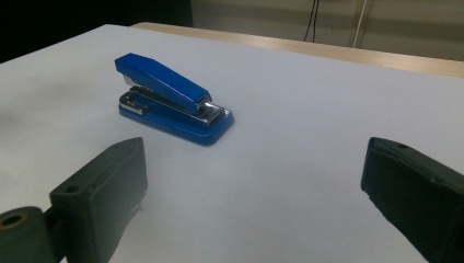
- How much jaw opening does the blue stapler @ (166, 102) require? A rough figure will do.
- The blue stapler @ (166, 102): about 2 inches.
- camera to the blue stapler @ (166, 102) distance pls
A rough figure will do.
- Roughly 10 inches.
